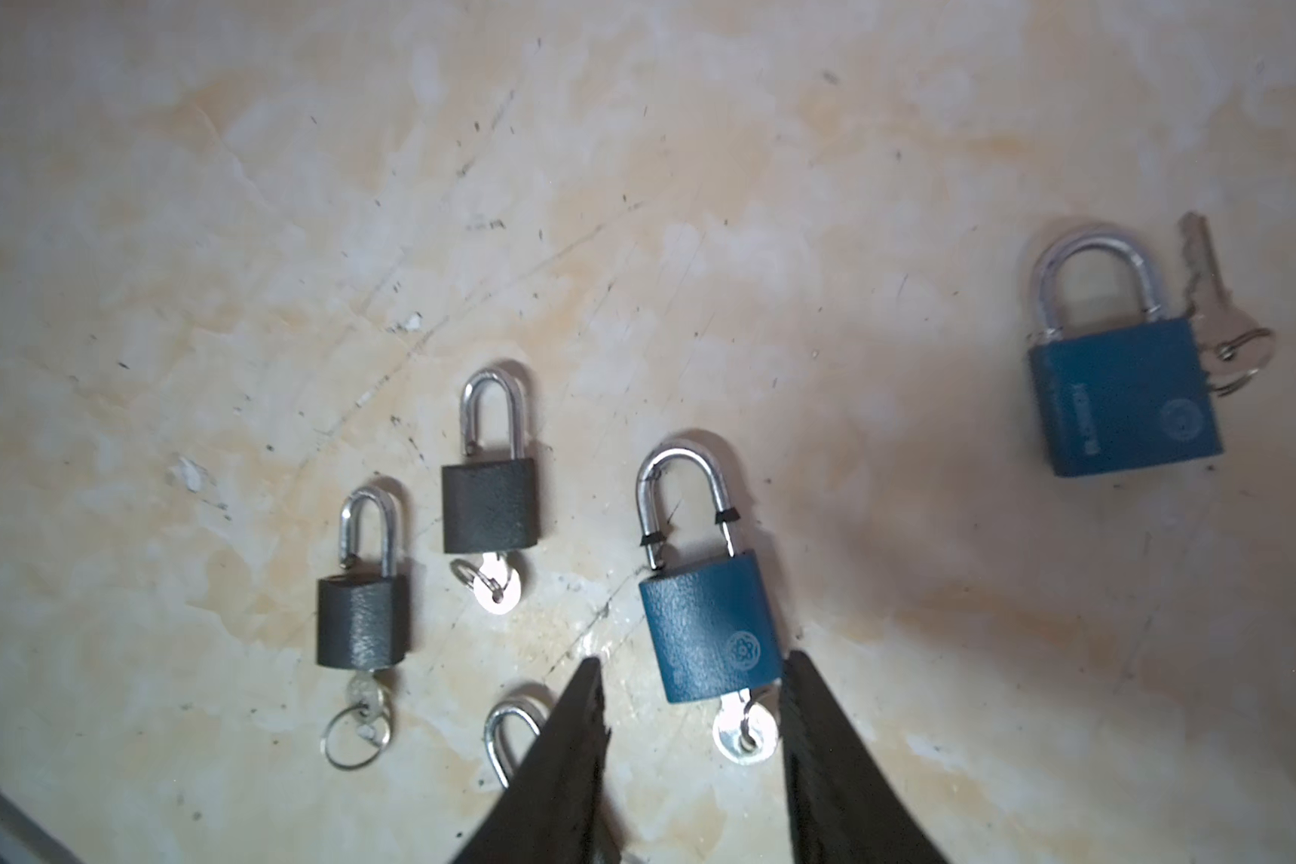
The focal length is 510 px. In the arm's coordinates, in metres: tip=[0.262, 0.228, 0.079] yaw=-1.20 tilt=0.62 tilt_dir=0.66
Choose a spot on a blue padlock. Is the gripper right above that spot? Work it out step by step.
Blue padlock: pixel (706, 605)
Spot straight below the gripper: (721, 609)
Offset right in the image ≈ -0.005 m
Offset up in the image ≈ 0.002 m
Image right, in the arm's axes = (cos(yaw), sin(yaw)) = (cos(-1.20), sin(-1.20)) = (0.362, -0.932)
Image up, in the arm's axes = (-sin(yaw), cos(yaw)) = (0.932, 0.362)
Move = offset right * image right + offset up * image up = -0.005 * (0.362, -0.932) + 0.002 * (0.932, 0.362) = (0.000, 0.005) m
Goal = tip + move = (0.262, 0.228) + (0.000, 0.005) = (0.262, 0.233) m
Distance to move = sqrt(0.000^2 + 0.005^2) = 0.005 m
Lined up (within 0.02 m)? 0.005 < 0.02, so yes
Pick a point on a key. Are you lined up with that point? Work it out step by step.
Key: pixel (1233, 341)
Spot straight below the gripper: (721, 609)
Offset right in the image ≈ 0.139 m
Offset up in the image ≈ 0.070 m
Image right, in the arm's axes = (cos(yaw), sin(yaw)) = (cos(-1.20), sin(-1.20)) = (0.362, -0.932)
Image up, in the arm's axes = (-sin(yaw), cos(yaw)) = (0.932, 0.362)
Move = offset right * image right + offset up * image up = 0.139 * (0.362, -0.932) + 0.070 * (0.932, 0.362) = (0.116, -0.104) m
Goal = tip + move = (0.262, 0.228) + (0.116, -0.104) = (0.378, 0.124) m
Distance to move = sqrt(0.116^2 + (-0.104)^2) = 0.156 m
Lined up (within 0.02 m)? 0.156 >= 0.02, so no
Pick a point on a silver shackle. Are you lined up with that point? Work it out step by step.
Silver shackle: pixel (1098, 237)
Spot straight below the gripper: (721, 609)
Offset right in the image ≈ 0.108 m
Offset up in the image ≈ 0.099 m
Image right, in the arm's axes = (cos(yaw), sin(yaw)) = (cos(-1.20), sin(-1.20)) = (0.362, -0.932)
Image up, in the arm's axes = (-sin(yaw), cos(yaw)) = (0.932, 0.362)
Move = offset right * image right + offset up * image up = 0.108 * (0.362, -0.932) + 0.099 * (0.932, 0.362) = (0.131, -0.065) m
Goal = tip + move = (0.262, 0.228) + (0.131, -0.065) = (0.393, 0.163) m
Distance to move = sqrt(0.131^2 + (-0.065)^2) = 0.146 m
Lined up (within 0.02 m)? 0.146 >= 0.02, so no
